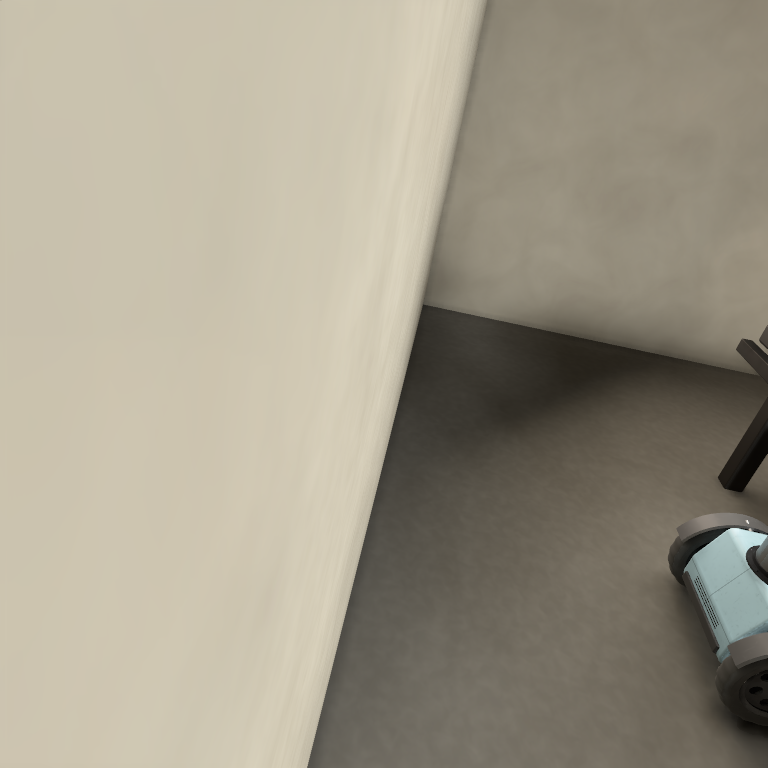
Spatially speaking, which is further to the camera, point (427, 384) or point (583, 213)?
point (583, 213)

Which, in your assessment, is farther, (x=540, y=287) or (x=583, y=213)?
(x=540, y=287)

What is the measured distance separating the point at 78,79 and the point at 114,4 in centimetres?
1.3

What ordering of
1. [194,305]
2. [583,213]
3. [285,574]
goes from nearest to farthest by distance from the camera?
[194,305], [285,574], [583,213]

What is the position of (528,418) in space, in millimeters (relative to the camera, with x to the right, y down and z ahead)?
(760, 181, 2861)

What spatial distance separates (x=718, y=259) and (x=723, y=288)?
21.0 cm

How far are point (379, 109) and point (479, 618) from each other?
5.744 feet

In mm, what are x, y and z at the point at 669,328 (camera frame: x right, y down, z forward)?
(1994, -388, 3798)

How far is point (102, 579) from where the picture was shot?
10.1cm

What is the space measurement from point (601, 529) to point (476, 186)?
7.587 feet

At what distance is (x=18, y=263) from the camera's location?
64 millimetres

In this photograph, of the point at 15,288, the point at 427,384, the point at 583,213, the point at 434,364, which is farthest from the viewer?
the point at 583,213

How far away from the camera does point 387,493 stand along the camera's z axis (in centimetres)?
219.2

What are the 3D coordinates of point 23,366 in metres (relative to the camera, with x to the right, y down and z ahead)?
(-0.046, -0.002, 0.069)

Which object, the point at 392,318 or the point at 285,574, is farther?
the point at 392,318

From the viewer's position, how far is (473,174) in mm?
3503

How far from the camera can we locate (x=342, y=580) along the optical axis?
1026 mm

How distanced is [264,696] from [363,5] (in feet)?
1.224

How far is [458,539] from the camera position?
203.9cm

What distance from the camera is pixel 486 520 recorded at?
215.1 cm

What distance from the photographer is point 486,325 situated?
12.603ft

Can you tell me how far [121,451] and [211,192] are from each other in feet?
0.179

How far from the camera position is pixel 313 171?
186 mm
